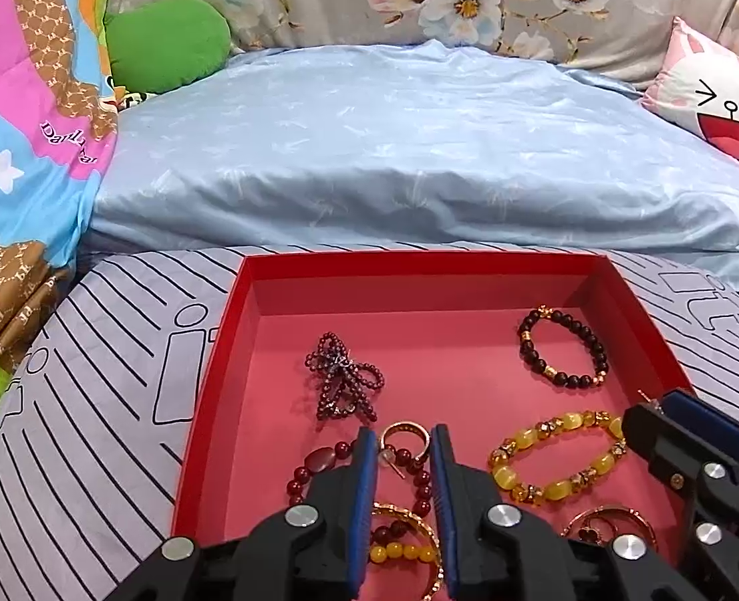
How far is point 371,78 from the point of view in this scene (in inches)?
27.51

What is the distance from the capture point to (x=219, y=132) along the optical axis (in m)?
0.48

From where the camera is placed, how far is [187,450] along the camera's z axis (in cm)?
14.5

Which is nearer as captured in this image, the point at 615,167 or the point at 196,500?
the point at 196,500

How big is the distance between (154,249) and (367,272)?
10.58 inches

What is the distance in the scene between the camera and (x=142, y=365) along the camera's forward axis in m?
0.24

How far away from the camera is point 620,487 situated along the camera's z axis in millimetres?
170

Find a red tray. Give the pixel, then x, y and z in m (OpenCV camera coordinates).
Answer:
(216, 378), at (-0.074, 0.036, 0.185)

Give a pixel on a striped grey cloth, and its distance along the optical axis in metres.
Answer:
(89, 404), 0.217 metres

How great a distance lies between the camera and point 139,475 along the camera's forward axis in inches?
7.25

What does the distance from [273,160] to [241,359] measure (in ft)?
0.80

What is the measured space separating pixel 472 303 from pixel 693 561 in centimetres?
22.1

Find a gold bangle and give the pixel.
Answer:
(423, 578)

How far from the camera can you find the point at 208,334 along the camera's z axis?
265mm

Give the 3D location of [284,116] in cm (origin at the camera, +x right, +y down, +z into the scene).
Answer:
(-11.8, -25.1, 51.3)

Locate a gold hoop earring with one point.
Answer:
(409, 427)

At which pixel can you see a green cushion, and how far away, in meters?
(169, 40), 0.727 meters

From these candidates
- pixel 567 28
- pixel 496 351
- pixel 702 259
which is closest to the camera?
pixel 496 351

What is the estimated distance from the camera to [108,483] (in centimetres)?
17.8

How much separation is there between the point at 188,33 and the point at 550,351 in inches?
40.02

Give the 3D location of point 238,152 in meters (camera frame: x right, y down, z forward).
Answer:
(-0.145, -0.162, 0.415)

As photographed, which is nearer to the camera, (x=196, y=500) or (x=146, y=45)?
(x=196, y=500)

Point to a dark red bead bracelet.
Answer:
[314,464]
